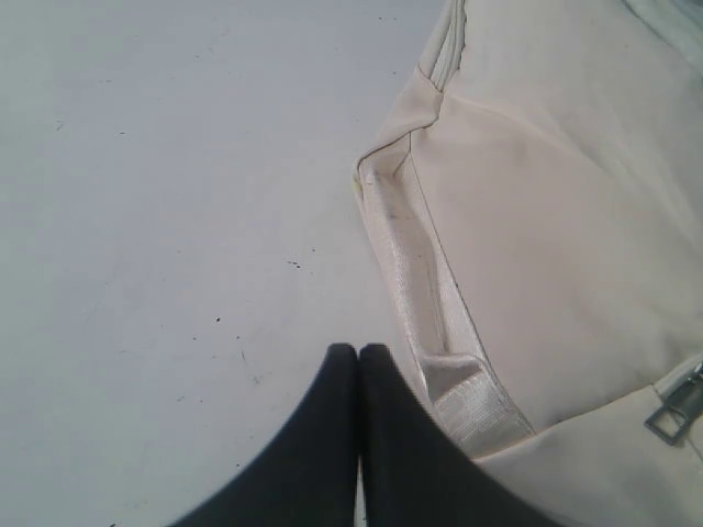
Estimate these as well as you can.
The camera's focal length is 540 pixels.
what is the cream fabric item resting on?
it's resting on a pale grey surface with small dark specks and marks.
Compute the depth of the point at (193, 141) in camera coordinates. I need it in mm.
The camera sees the point at (193, 141) at a depth of 432 mm.
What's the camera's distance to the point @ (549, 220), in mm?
The point @ (549, 220) sits 245 mm from the camera.
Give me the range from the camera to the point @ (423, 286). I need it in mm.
Looking through the camera, the point @ (423, 286) is about 261 mm away.
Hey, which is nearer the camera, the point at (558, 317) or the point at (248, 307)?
Out of the point at (558, 317) and the point at (248, 307), closest to the camera is the point at (558, 317).
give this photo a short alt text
dark gripper near a cream fabric item
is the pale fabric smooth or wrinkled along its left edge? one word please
wrinkled
